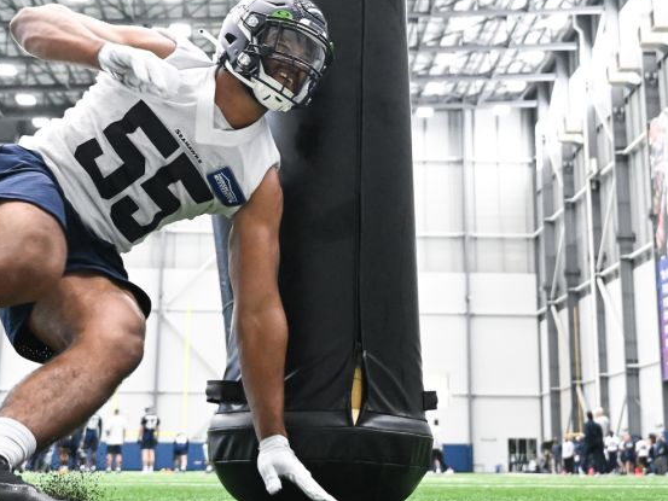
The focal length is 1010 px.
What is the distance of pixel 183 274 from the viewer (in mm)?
32684

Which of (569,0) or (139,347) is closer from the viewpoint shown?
(139,347)

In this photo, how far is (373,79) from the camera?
3.44 m

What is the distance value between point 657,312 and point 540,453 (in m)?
8.86

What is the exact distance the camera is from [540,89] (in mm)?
33652

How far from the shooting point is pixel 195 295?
32.5 m

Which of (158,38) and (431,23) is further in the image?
(431,23)

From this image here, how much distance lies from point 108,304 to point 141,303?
0.25 meters

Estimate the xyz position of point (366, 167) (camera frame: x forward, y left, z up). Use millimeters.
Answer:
(3346, -105, 276)

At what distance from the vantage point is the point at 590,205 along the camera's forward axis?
28560 mm

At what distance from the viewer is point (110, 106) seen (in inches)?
110

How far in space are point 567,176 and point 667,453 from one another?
10834mm

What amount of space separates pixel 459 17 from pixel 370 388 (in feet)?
80.9

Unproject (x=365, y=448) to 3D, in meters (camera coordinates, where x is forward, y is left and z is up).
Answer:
(3.11, -0.09, -0.60)

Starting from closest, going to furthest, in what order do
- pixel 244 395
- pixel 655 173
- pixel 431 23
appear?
1. pixel 244 395
2. pixel 655 173
3. pixel 431 23

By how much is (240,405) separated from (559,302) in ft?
95.4

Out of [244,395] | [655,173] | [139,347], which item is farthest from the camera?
[655,173]

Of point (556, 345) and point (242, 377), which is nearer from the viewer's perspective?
point (242, 377)

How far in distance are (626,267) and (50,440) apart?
83.2 feet

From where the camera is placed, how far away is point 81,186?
277cm

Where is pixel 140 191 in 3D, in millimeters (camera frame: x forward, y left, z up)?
(2841, 550, 168)

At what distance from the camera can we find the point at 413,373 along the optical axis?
3404 mm

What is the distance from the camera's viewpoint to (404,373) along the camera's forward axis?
10.9 feet
